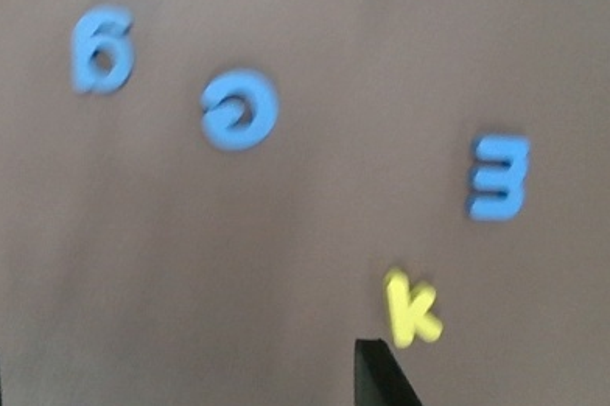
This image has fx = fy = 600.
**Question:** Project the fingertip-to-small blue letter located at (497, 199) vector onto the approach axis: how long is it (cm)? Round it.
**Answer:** I'd say 11 centimeters.

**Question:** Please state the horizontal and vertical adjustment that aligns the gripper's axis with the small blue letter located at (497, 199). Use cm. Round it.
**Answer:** Jog 14 centimeters right and 2 centimeters up.

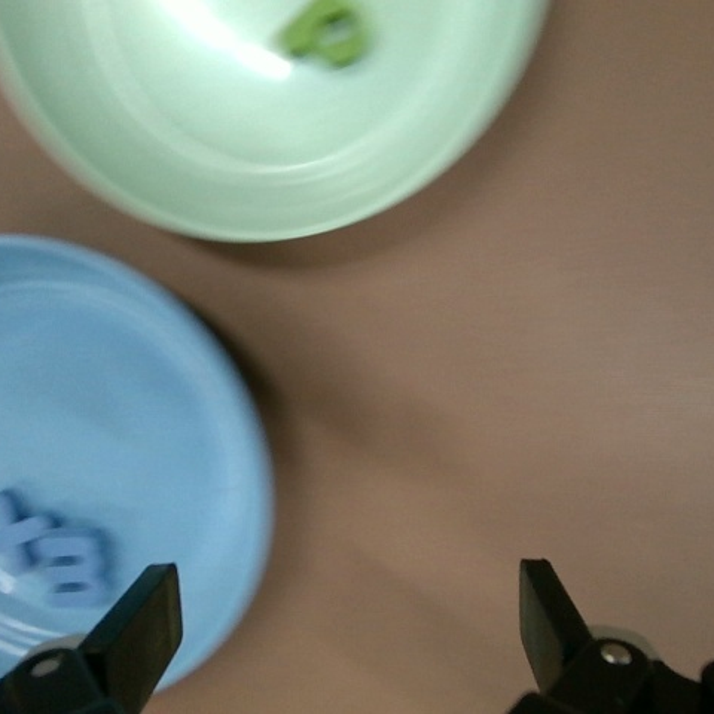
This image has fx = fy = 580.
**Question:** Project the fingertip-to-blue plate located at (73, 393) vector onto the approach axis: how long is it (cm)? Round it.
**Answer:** I'd say 8 centimeters.

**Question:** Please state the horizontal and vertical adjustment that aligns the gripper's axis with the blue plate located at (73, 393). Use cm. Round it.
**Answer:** Jog 12 centimeters left and 4 centimeters up.

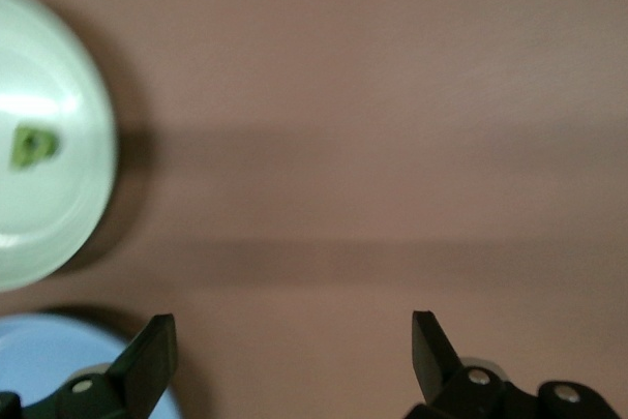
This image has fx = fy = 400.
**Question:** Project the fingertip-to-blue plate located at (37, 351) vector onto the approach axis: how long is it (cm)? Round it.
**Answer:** I'd say 12 centimeters.

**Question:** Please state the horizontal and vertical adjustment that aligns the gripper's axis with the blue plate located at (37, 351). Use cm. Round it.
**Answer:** Jog 19 centimeters left and 8 centimeters down.

